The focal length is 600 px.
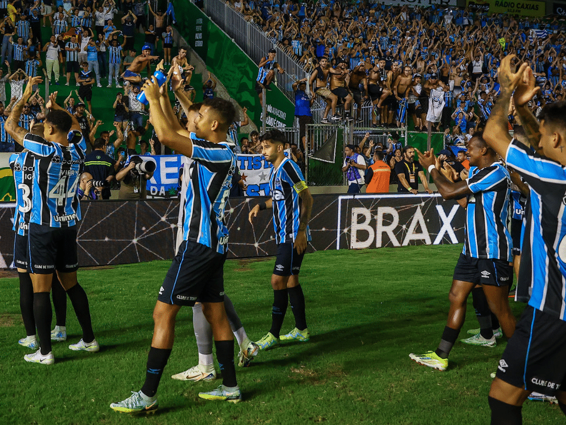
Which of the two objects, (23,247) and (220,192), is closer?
(220,192)

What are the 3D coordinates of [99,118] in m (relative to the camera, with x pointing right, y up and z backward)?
(-5.04, 2.57, -16.61)

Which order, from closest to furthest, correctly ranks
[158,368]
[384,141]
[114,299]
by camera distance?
[158,368] → [114,299] → [384,141]

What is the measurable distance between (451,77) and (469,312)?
16.7 metres

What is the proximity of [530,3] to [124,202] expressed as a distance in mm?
34584

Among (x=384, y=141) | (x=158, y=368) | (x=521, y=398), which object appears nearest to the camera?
(x=521, y=398)

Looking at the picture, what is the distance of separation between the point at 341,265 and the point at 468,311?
3.30 meters

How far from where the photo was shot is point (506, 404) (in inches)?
119

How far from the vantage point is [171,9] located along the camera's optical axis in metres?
21.1

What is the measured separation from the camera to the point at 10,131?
5.30m

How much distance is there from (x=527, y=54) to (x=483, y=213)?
2593 cm

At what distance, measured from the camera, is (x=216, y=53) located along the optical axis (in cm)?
2058

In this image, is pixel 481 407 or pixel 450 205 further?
pixel 450 205

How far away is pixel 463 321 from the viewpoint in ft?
16.8

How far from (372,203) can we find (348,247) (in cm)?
97

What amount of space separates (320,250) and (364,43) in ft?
45.9

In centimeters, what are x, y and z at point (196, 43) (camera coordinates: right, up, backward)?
(-307, 598, -2141)

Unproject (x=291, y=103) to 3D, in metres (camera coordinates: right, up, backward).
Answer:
(0.26, 3.31, -18.23)

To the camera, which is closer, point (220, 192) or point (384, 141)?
point (220, 192)

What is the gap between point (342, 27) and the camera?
24076 millimetres

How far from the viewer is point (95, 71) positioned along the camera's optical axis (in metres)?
17.7

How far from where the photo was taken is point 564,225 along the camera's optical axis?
2962mm

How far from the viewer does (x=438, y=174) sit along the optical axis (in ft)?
15.6
